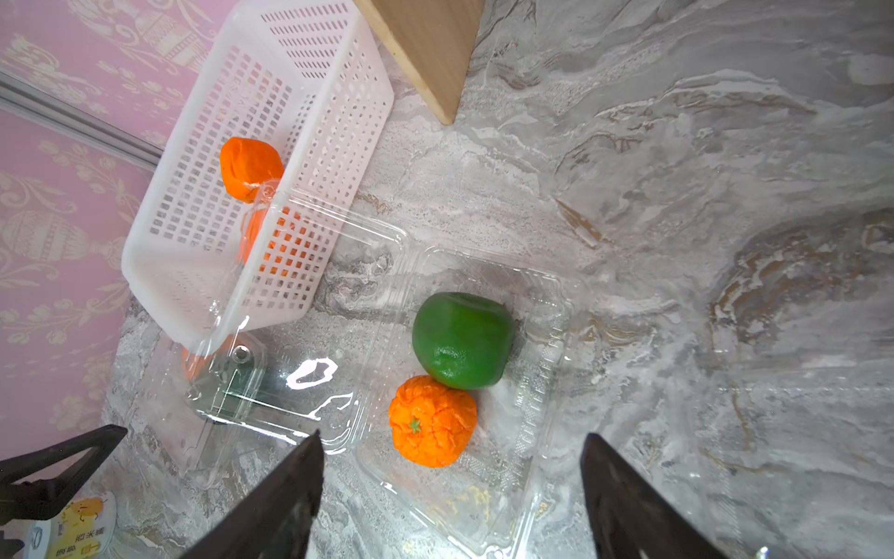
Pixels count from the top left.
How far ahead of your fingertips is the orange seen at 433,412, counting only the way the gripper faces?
about 3.6 inches
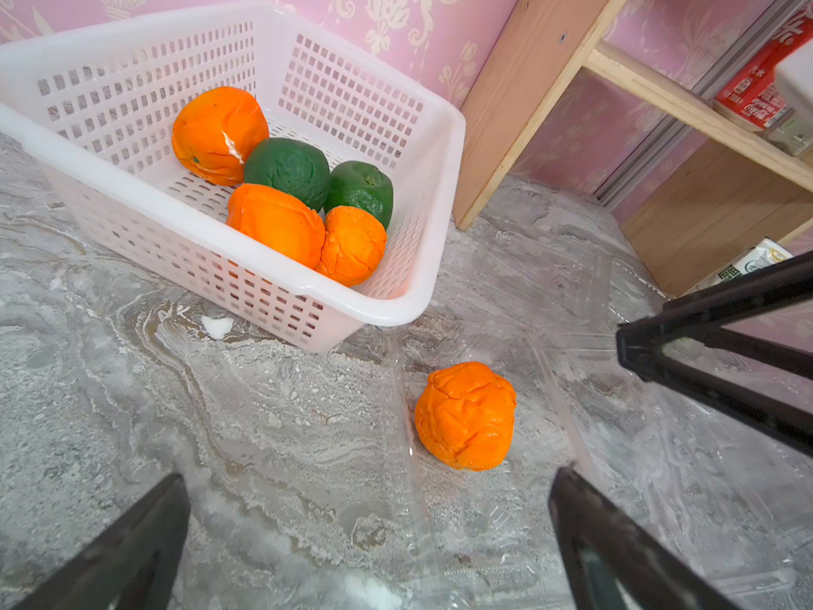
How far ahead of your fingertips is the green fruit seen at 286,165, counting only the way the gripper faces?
about 9.1 inches
